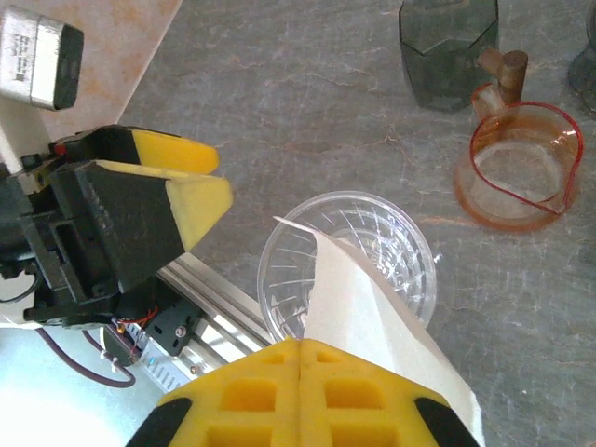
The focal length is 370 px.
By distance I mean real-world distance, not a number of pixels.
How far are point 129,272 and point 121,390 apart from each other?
422 millimetres

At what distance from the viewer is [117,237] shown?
6.34 inches

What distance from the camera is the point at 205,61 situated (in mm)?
558

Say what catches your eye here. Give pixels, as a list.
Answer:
- coffee filter [372,321]
- clear dripper [396,251]

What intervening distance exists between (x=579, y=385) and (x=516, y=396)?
49mm

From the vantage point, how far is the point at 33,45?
0.171 meters

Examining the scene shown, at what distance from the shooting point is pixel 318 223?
0.795 feet

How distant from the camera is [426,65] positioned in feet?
1.069

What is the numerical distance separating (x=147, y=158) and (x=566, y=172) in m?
0.364

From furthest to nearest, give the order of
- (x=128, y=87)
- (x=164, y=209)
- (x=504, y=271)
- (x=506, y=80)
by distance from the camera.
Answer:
(x=128, y=87) > (x=504, y=271) > (x=506, y=80) > (x=164, y=209)

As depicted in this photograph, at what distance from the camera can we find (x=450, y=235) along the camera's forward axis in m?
0.365

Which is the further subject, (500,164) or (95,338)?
(95,338)

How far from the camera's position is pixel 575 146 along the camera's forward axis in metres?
0.314

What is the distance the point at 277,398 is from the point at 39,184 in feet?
0.551

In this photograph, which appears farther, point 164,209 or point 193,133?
point 193,133

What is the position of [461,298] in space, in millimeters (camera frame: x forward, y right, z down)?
(349, 154, 75)

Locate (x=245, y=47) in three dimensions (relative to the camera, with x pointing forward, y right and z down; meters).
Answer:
(0.530, -0.082, -0.252)

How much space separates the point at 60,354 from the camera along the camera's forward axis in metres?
0.389
